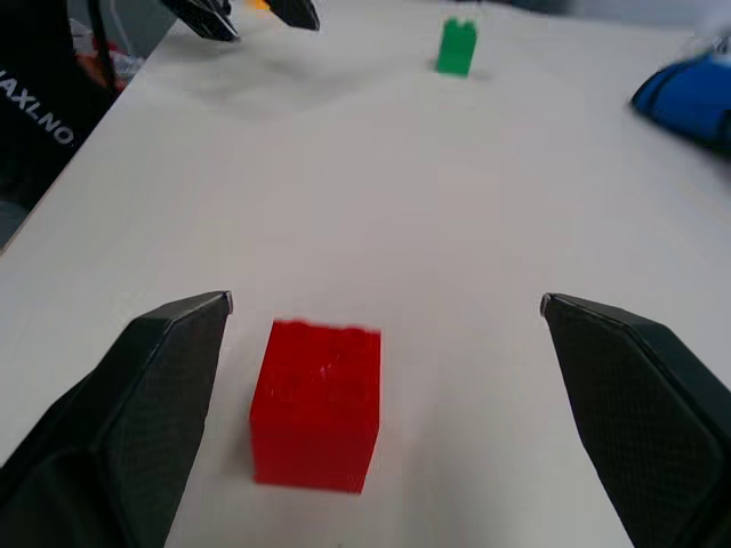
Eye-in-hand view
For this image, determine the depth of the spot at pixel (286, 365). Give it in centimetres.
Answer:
Looks like 12.5 centimetres.
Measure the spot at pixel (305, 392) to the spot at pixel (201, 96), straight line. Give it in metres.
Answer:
I'd say 0.287 metres.
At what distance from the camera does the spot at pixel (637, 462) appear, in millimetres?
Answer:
Estimated at 67 millimetres.
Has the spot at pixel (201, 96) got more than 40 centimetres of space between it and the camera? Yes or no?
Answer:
No
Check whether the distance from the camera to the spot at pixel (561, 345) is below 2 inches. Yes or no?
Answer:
No
